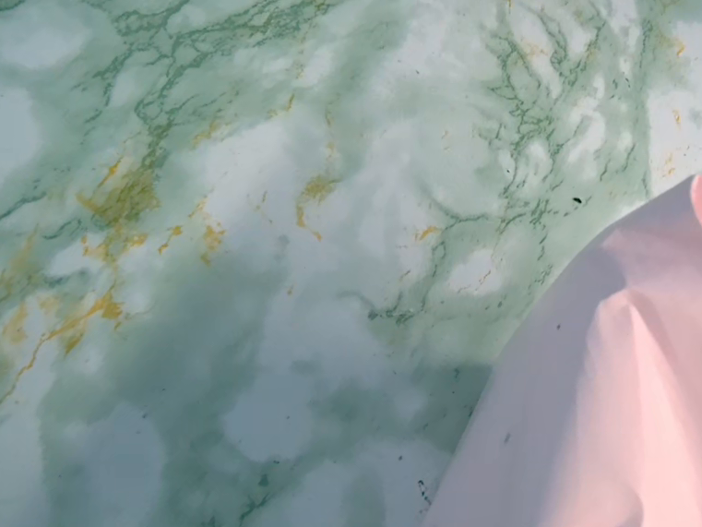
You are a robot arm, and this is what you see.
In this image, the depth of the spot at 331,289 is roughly 23.1 cm.
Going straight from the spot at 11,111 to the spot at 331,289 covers 11.1 cm.
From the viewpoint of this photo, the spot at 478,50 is 27.0 cm away.
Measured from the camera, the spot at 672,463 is 9.1 cm away.
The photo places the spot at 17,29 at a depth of 24.9 cm.
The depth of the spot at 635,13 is 29.0 cm.
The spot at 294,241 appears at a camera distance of 23.5 cm.
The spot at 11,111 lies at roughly 23.9 cm from the camera.
